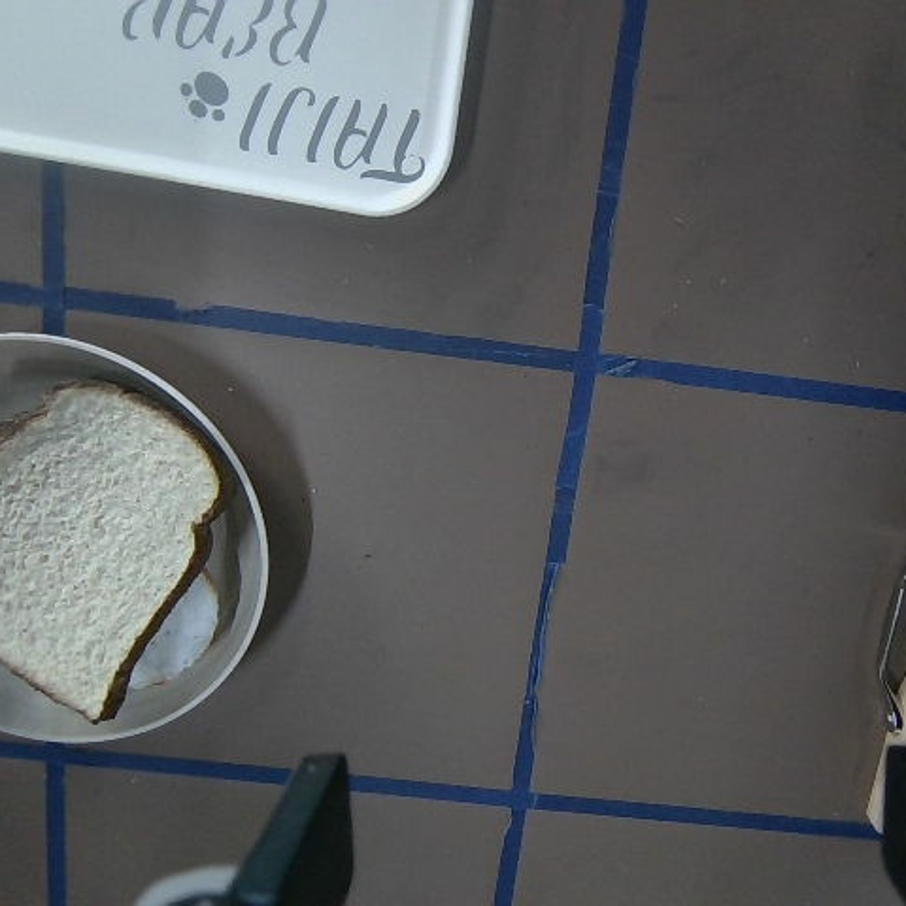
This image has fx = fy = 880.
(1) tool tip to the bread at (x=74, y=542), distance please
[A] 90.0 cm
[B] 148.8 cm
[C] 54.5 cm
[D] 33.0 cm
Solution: [D] 33.0 cm
